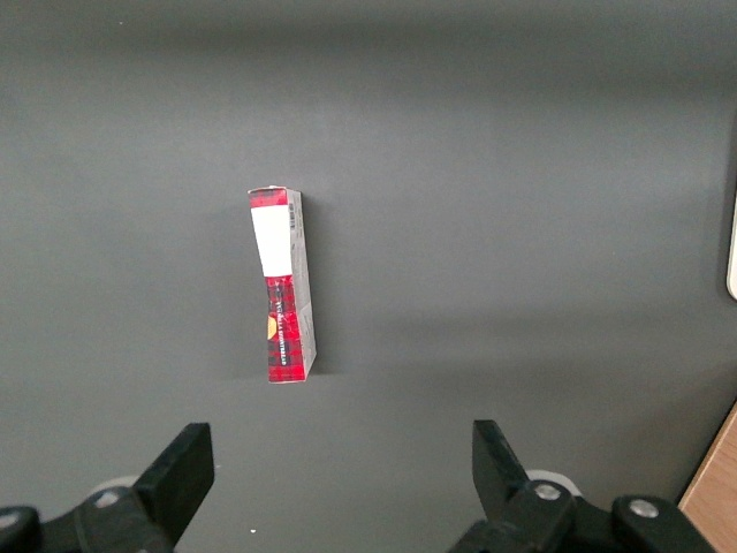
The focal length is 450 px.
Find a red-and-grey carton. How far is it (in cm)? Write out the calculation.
Position in the image: (283, 288)
Edge pixels: (273, 187), (294, 381)
Size in pixels = √((294 - 273)² + (381 - 187)²) = 195 px
Physical size ≈ 20.8 cm
Depth = focal length × physical size / size in pixels = 450 × 20.8 / 195 = 48.0 cm
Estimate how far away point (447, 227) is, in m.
0.53
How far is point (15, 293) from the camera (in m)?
0.54
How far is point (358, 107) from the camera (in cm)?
50.1
